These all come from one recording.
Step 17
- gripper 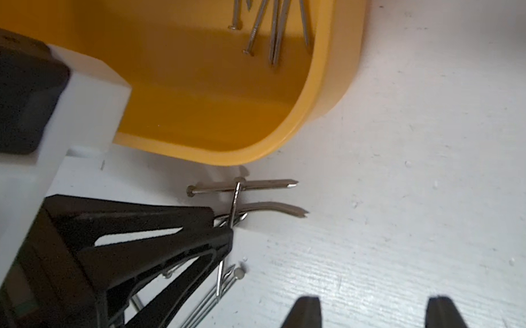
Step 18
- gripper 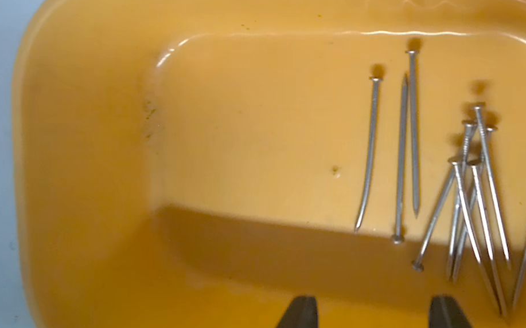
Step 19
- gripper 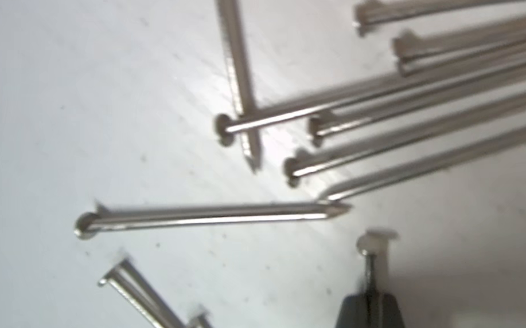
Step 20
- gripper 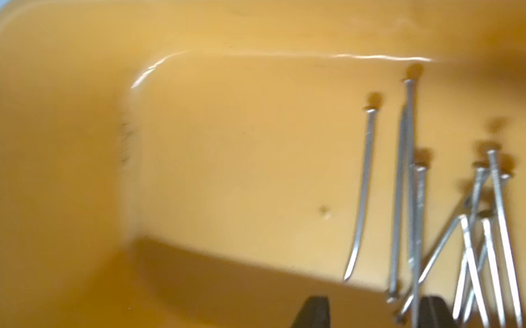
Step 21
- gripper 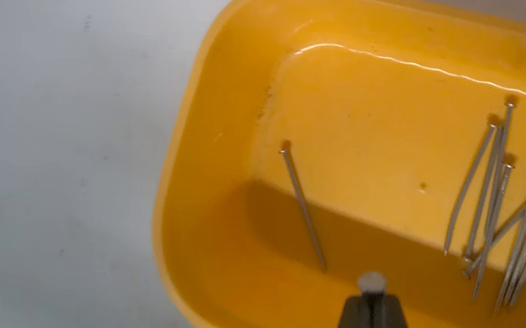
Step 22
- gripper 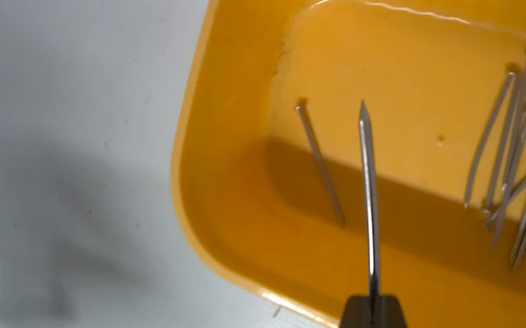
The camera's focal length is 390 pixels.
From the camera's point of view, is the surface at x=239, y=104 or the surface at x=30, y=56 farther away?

the surface at x=30, y=56

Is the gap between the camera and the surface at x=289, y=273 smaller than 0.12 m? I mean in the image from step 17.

no

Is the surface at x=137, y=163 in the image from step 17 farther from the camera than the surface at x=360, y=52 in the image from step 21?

yes

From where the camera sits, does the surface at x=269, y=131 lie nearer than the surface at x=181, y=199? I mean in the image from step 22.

no

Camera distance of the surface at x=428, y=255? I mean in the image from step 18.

about 0.180 m

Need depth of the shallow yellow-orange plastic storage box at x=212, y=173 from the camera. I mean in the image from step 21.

about 0.234 m

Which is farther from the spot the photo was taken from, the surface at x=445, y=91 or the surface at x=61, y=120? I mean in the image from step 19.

the surface at x=61, y=120

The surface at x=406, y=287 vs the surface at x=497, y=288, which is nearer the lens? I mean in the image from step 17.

the surface at x=497, y=288

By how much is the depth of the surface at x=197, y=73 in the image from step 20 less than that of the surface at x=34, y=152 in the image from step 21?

0.145 m

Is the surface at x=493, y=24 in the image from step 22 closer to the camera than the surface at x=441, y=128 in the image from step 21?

yes

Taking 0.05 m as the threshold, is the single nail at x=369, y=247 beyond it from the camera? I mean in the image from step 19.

yes

